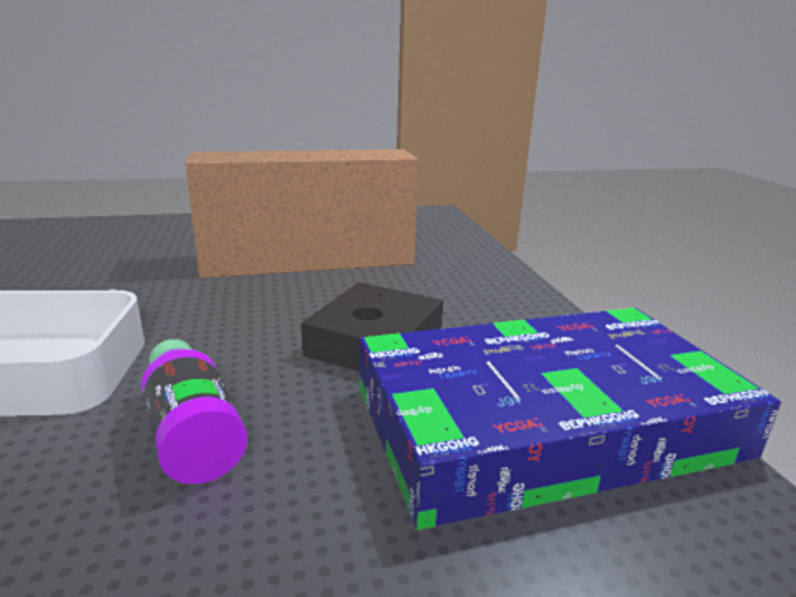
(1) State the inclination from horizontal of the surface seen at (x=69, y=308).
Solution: 90°
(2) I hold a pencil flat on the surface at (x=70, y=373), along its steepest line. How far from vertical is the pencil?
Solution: 0°
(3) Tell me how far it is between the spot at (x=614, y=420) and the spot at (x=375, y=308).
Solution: 223 mm
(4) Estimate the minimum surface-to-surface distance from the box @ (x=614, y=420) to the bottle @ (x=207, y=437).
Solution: 83 mm
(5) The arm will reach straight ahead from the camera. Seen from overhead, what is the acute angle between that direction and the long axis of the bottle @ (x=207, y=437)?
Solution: 30°
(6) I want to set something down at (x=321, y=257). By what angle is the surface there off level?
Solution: 90°
